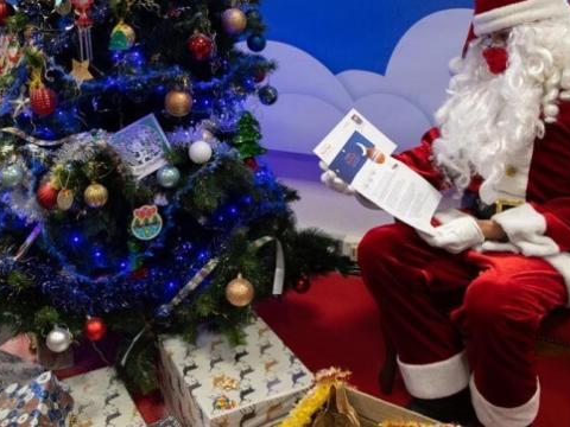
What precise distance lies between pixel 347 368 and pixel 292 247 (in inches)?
20.0

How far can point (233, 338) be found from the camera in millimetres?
2073

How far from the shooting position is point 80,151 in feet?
6.30

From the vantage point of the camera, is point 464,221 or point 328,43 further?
point 328,43

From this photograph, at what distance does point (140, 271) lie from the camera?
2.21 metres

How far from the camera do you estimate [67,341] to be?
203 centimetres

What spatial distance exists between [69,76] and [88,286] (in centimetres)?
68

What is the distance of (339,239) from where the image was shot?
2.92 meters

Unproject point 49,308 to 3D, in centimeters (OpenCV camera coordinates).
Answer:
(-76, 31, 208)

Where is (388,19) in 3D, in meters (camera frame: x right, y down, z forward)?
(0.40, -0.75, 2.51)

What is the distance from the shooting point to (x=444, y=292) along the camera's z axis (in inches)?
79.0

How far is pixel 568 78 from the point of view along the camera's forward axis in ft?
6.12

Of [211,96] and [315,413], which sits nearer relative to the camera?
[315,413]

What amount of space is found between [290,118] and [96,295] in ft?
3.82

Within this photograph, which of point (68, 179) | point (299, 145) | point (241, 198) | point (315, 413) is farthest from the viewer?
point (299, 145)

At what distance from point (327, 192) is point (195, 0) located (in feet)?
4.04

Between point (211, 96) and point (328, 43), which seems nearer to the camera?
point (211, 96)

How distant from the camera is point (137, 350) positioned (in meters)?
2.17

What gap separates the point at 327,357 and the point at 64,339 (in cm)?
96

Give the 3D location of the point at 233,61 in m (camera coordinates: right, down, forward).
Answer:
(-0.17, -0.51, 2.18)

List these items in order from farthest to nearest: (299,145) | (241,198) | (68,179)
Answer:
1. (299,145)
2. (241,198)
3. (68,179)

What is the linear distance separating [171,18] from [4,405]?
4.12 ft

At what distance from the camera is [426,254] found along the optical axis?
6.66 ft
